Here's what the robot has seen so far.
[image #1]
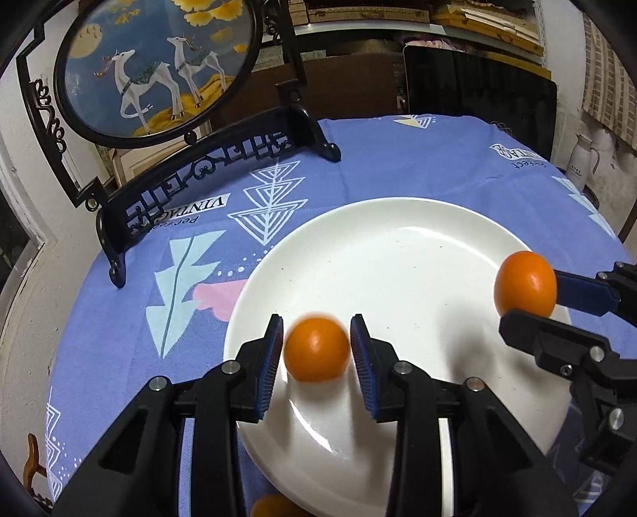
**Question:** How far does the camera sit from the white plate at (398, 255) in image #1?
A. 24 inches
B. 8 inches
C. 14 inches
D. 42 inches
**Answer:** B

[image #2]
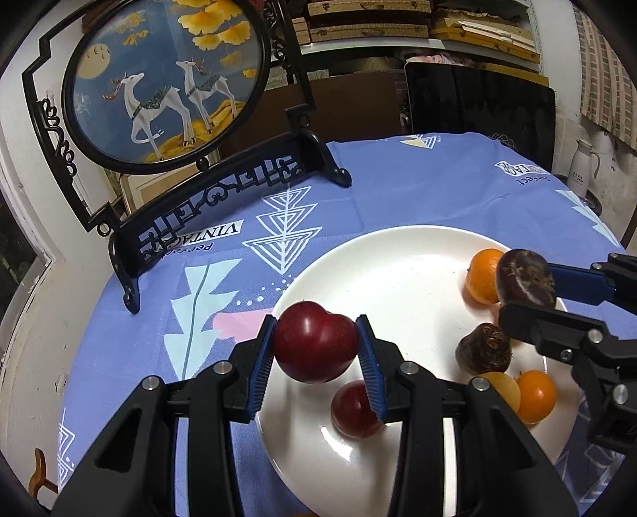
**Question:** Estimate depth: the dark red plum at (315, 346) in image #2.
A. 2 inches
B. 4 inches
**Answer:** B

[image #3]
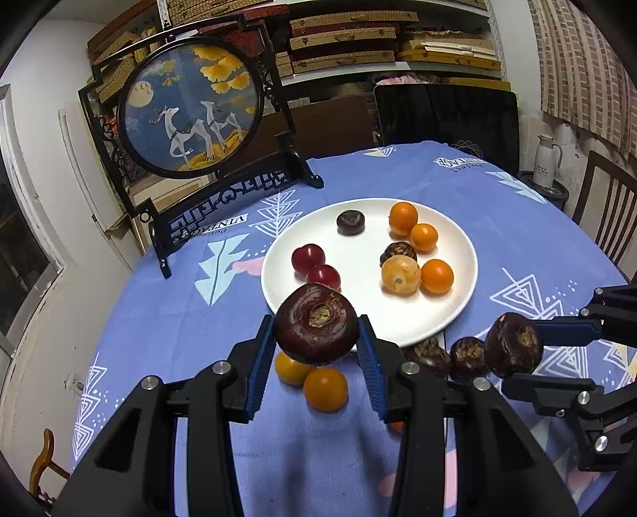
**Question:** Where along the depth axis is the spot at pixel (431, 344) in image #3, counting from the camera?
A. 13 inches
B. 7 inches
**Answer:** B

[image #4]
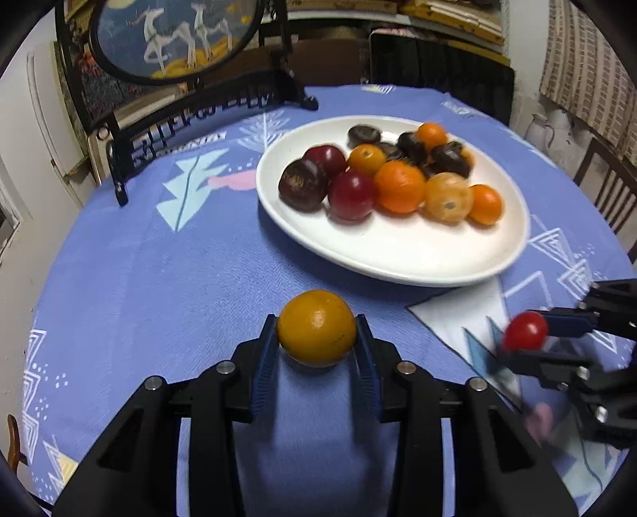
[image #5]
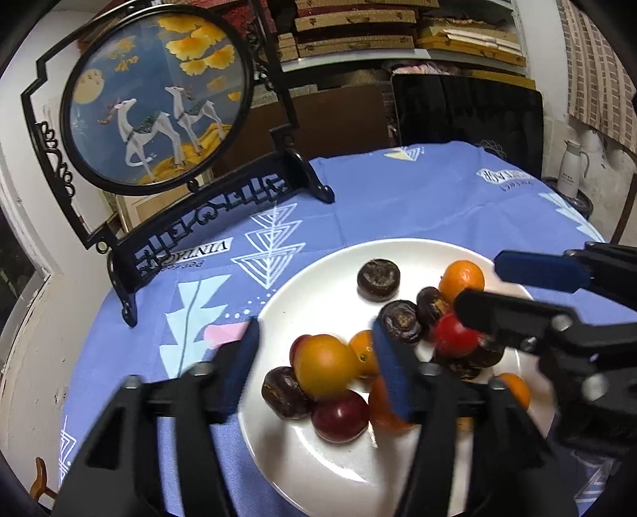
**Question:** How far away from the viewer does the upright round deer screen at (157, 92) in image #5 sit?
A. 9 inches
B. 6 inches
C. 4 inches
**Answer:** A

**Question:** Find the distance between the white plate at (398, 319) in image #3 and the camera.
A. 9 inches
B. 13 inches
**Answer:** A

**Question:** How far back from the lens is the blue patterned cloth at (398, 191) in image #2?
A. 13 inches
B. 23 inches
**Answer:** A

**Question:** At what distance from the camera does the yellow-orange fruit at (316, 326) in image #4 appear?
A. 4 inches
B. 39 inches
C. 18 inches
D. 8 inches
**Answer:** A

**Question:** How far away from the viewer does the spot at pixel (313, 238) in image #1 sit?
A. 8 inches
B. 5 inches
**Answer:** A

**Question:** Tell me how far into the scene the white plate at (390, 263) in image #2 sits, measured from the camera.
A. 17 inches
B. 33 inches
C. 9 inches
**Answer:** C

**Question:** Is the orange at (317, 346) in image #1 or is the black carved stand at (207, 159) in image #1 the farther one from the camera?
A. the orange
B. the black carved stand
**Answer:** B

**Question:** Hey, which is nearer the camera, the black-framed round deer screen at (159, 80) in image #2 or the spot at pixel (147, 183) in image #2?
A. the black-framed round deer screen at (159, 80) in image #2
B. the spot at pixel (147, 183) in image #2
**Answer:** A

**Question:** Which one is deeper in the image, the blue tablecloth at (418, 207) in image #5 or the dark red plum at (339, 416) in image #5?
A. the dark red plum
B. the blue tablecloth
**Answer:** B

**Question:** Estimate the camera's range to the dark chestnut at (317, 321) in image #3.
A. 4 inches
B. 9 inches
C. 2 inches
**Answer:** A

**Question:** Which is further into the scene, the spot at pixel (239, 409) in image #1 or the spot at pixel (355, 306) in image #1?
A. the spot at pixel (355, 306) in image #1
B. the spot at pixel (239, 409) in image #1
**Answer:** A

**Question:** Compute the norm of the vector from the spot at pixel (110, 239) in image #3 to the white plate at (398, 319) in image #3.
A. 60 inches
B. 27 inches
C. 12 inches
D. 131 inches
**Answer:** A

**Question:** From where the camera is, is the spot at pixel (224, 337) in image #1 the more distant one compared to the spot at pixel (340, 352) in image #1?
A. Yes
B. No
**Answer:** A

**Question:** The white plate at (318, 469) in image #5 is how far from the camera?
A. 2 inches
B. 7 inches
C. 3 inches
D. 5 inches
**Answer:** D

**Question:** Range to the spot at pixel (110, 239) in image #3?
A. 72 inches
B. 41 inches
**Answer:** B

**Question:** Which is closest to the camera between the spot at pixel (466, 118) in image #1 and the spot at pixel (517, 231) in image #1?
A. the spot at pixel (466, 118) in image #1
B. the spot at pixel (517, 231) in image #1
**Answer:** B

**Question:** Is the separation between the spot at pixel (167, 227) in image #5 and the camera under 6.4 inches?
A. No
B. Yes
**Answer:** A

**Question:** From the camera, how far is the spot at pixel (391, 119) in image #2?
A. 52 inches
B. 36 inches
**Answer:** B

